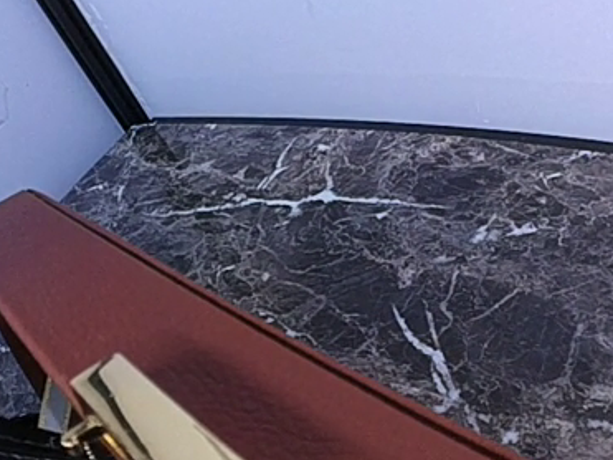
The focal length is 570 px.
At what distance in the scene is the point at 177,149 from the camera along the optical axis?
23.66 inches

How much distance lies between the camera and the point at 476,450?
0.214 feet

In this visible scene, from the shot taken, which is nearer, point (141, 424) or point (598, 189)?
point (141, 424)

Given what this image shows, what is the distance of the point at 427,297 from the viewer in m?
0.342

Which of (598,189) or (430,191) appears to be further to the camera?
(430,191)

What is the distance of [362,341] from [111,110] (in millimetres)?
545

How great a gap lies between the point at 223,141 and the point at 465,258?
0.309 metres

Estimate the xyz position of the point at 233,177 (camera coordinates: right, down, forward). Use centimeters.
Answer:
(-6.6, -4.8, 51.6)

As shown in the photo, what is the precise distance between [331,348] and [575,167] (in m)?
0.213

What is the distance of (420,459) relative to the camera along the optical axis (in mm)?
65

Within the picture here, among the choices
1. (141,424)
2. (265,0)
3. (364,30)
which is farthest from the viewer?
(265,0)

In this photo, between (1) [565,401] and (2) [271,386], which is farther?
(1) [565,401]

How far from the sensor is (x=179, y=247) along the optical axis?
0.472m

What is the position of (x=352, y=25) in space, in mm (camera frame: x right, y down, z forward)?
(41, -172, 458)

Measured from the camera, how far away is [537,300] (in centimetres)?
31.0

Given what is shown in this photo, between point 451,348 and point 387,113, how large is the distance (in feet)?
0.874

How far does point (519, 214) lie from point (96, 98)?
572mm

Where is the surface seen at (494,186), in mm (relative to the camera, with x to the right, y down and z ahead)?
(134, -32, 388)

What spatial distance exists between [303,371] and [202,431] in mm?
22

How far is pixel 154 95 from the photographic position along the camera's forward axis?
701mm

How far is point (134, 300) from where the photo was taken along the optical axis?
0.099m

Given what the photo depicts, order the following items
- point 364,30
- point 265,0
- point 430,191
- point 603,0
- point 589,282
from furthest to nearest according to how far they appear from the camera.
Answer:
point 265,0
point 364,30
point 430,191
point 603,0
point 589,282

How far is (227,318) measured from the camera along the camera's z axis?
0.300ft
